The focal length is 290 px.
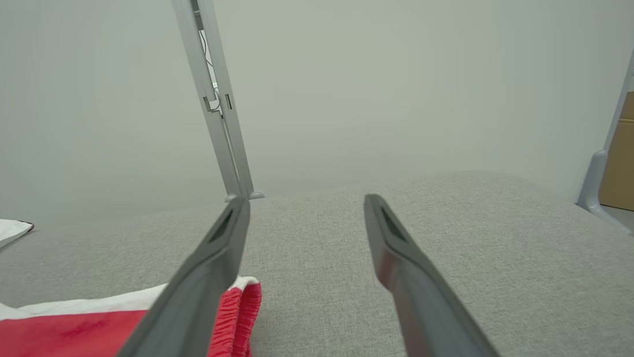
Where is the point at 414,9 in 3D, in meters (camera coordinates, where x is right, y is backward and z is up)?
(0.206, -0.621, 0.358)

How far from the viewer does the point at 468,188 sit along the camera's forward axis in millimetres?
430

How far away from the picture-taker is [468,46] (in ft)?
2.168

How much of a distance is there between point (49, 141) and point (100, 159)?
0.135m

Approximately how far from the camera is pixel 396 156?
29.81 inches

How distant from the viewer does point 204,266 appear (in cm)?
7.4

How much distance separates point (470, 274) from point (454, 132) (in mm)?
547

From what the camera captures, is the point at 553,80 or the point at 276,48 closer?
the point at 276,48

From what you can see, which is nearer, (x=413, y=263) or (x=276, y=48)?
(x=413, y=263)

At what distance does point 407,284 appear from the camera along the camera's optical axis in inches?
2.91

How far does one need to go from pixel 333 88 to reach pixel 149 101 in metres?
0.437

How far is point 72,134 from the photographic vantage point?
66.6cm

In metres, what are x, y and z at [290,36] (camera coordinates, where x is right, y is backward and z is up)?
(-0.059, -0.622, 0.309)

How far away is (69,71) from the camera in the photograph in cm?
60.8

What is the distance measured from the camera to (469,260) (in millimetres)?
293

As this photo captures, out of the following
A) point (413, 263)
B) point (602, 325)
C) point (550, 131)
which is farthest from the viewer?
point (550, 131)

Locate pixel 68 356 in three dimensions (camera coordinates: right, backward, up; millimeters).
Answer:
(-197, -205, -141)

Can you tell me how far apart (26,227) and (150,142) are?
31.0 cm

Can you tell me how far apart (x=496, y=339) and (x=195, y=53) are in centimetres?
69.5

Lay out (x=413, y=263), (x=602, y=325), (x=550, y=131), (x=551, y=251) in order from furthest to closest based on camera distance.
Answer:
(x=550, y=131) → (x=551, y=251) → (x=602, y=325) → (x=413, y=263)

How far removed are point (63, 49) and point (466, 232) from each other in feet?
2.803

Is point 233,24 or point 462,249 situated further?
point 233,24

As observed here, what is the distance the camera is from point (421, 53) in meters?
0.658
